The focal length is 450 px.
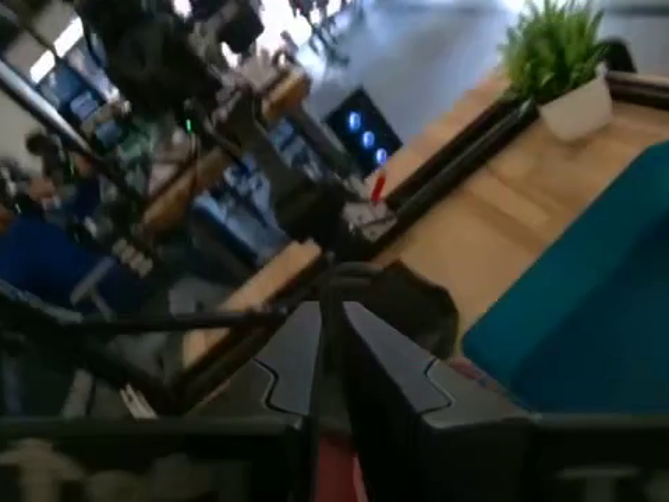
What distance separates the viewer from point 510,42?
559 mm

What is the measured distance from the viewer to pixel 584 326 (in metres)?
0.412

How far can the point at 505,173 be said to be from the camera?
0.598 m

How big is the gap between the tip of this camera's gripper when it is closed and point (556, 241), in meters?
0.350

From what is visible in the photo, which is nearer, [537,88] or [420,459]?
[420,459]

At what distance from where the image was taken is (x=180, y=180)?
1550 mm

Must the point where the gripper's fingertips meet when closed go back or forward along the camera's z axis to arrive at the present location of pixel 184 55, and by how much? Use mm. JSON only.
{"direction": "forward", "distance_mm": 244}

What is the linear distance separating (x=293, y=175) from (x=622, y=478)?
58.0 centimetres

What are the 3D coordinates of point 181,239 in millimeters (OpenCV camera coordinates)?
(-597, -46, 1726)

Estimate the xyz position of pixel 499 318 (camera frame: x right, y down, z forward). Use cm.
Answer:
(14.2, 5.9, 40.9)

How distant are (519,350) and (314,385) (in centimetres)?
40.1

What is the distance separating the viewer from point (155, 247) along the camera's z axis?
5.456ft

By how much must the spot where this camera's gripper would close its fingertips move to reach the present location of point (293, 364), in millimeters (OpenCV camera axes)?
(-7, -1, -37)

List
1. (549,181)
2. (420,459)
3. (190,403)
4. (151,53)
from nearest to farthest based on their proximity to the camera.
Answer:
(420,459) → (151,53) → (549,181) → (190,403)

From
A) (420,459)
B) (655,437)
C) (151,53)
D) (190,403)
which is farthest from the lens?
(190,403)

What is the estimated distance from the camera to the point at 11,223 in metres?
1.741

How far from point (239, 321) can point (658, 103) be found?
0.561m

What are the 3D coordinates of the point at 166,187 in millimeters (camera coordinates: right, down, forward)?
(-607, -229, 1589)

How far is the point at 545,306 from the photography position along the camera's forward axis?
0.420 meters

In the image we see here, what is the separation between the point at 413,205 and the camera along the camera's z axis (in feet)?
2.129

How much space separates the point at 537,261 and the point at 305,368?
0.376 meters

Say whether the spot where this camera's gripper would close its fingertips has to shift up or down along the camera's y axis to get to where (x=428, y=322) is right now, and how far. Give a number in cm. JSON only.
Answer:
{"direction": "down", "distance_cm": 5.5}

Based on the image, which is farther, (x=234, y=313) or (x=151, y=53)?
(x=234, y=313)

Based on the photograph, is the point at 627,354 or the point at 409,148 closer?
the point at 627,354

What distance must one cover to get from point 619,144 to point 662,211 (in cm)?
12.0

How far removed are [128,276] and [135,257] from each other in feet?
0.632

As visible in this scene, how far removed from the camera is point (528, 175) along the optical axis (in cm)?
57.1
